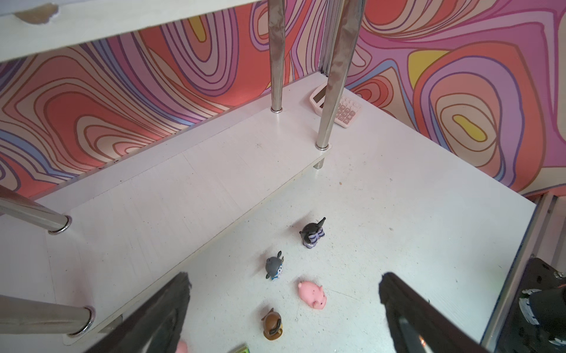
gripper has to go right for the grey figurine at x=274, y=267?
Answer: No.
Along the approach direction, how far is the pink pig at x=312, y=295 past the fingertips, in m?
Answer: The pink pig at x=312, y=295 is 0.134 m ahead.
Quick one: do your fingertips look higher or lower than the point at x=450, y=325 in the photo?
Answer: The fingertips are higher in the photo.
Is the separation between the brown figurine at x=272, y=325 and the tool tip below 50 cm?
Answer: Yes.
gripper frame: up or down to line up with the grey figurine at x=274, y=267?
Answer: Move the gripper down.
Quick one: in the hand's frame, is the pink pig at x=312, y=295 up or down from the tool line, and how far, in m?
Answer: Go 0.213 m down.
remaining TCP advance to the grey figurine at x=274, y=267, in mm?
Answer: Approx. 158 mm.
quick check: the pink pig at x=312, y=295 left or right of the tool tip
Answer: Looks like right.
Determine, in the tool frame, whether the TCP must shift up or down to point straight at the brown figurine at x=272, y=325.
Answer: It's down in the gripper's frame.
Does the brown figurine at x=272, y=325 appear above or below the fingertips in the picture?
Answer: In the picture, the brown figurine at x=272, y=325 is below the fingertips.
